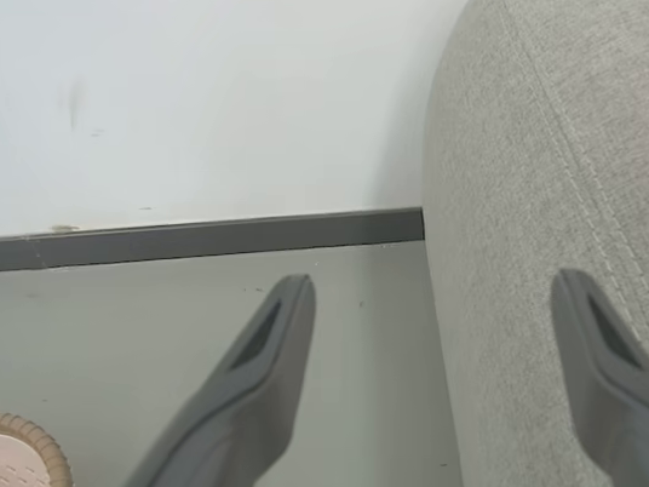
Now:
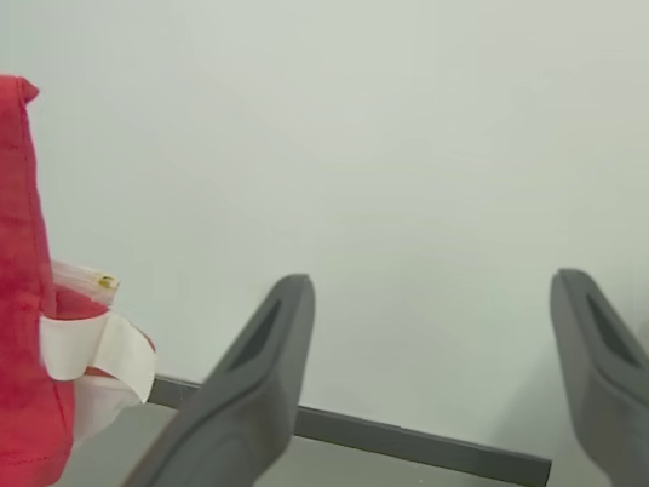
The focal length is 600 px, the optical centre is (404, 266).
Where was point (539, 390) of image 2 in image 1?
[403, 130]
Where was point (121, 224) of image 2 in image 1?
out of view
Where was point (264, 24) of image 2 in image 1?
out of view
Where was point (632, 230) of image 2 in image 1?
out of view
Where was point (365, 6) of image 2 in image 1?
out of view
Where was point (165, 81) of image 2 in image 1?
out of view
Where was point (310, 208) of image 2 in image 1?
out of view
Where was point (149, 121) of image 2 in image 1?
out of view
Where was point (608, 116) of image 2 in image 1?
out of view
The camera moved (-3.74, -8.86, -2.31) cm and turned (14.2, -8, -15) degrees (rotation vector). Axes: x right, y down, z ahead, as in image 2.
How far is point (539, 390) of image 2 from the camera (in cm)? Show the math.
In image 1: (403, 130)
Lens distortion: small
With the camera's turn undone = (403, 130) rotated by (-14.2, 8, 15) degrees = (501, 294)
Shift in y = 294 − 390 = -96 px
Pixels from centre = 294 − 266 = 28 px
Depth = (focal length × move down − pixels from centre × move ahead) / shift = (600 × (-8.86) − 28 × (-2.31)) / (-96) = (-5316 − (-64.68)) / (-96) = -5251.32 / (-96) = 54.7 cm
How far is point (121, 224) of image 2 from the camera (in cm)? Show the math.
In image 1: out of view, so can't triangulate
Depth ≈ 53.6 cm
